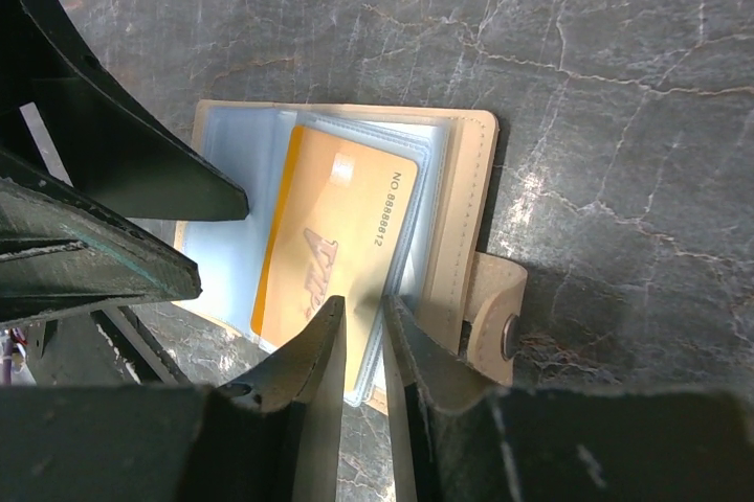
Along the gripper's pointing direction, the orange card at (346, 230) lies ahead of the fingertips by 0.024 metres.
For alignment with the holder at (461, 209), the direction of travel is right.
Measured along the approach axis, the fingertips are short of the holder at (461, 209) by 0.013 metres.
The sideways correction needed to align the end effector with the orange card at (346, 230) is 0.007 metres left.
